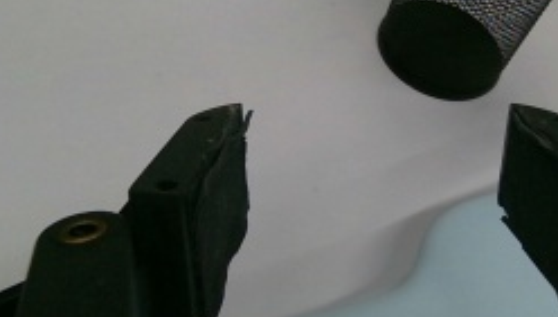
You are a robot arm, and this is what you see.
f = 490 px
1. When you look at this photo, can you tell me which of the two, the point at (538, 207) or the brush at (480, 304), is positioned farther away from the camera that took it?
the brush at (480, 304)
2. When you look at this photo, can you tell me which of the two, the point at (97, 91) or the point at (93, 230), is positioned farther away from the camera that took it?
the point at (97, 91)
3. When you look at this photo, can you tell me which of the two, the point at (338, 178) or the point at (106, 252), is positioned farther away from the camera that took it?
the point at (338, 178)
